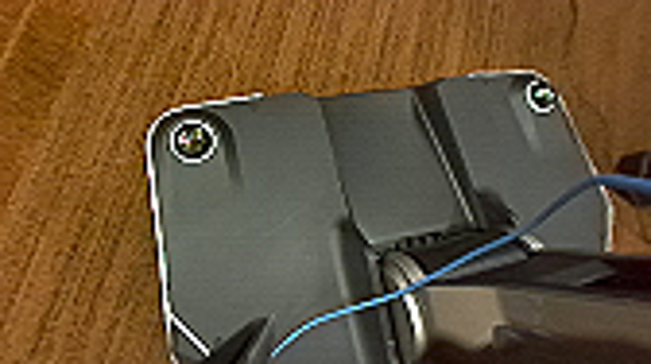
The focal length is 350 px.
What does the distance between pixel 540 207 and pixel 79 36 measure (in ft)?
2.890

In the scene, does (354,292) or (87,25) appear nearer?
(354,292)

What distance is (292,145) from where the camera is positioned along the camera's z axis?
0.465 metres

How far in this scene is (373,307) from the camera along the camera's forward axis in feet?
1.299

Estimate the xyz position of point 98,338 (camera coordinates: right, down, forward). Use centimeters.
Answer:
(-39.8, 27.5, 61.6)

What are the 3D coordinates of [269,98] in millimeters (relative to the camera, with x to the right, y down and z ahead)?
(-75, -111, 467)

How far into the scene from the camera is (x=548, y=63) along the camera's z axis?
987 millimetres

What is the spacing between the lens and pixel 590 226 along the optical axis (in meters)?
0.539

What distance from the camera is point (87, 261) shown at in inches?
24.47

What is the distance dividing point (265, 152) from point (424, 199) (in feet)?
0.783

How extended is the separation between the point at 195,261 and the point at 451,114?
0.416 m

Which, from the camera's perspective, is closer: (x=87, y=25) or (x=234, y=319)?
(x=234, y=319)

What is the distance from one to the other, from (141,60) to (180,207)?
0.456 metres

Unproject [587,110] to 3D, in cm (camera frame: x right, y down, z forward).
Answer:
(73.9, -20.4, 99.2)

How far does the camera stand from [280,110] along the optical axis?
46.8 cm

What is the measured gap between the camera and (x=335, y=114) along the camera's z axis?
1.751ft

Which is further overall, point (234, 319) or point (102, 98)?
point (102, 98)

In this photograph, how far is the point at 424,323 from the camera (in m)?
0.330

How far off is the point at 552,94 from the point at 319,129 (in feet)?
1.314

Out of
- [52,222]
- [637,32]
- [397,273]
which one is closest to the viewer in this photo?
[397,273]

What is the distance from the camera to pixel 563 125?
0.578 m

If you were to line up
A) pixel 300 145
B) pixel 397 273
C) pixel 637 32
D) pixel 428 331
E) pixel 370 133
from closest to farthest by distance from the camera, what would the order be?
pixel 428 331, pixel 397 273, pixel 300 145, pixel 370 133, pixel 637 32

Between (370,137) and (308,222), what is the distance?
0.172 meters
